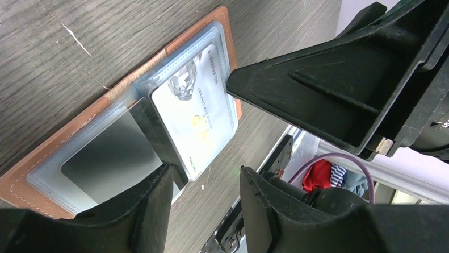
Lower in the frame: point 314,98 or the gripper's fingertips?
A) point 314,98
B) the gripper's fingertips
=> B) the gripper's fingertips
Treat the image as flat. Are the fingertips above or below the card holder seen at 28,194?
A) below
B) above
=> B) above
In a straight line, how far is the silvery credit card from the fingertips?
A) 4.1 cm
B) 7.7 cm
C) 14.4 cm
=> A) 4.1 cm
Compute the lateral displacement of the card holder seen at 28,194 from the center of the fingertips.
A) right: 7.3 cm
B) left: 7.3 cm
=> B) left: 7.3 cm
